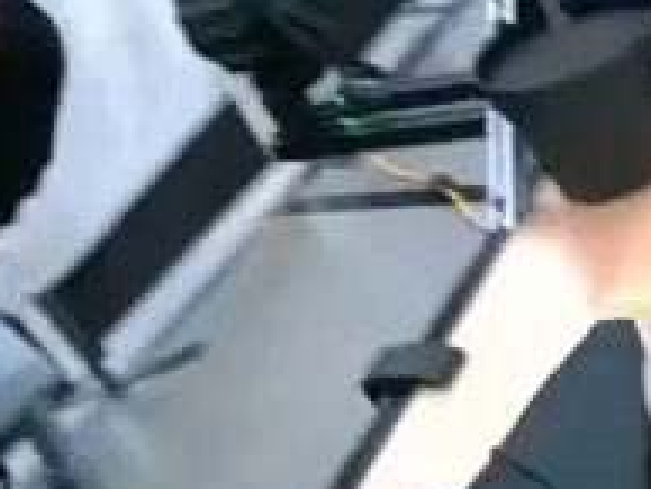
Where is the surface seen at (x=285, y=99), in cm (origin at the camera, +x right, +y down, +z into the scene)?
(-2.8, -11.9, 90.4)

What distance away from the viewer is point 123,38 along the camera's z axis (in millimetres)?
2721

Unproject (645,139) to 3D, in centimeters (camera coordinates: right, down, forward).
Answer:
(19.5, -6.3, 63.8)

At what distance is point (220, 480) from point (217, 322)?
599 millimetres

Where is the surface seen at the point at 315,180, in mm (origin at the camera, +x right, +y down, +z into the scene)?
(-12, -179, 3059)

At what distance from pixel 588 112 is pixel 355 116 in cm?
31.8

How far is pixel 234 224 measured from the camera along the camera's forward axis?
9.728 ft

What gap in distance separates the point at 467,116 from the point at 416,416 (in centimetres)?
30.7

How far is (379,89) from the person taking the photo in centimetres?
91.3

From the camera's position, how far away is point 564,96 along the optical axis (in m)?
0.614

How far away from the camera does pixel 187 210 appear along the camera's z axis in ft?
9.403

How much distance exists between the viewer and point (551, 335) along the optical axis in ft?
1.937

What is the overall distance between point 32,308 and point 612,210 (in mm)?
2110

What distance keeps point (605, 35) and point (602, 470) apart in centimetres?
60.2

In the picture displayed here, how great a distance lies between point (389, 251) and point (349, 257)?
117 mm

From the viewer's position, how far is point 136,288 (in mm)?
2770

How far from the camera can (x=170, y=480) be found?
2.311m

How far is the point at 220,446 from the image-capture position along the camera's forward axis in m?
2.323
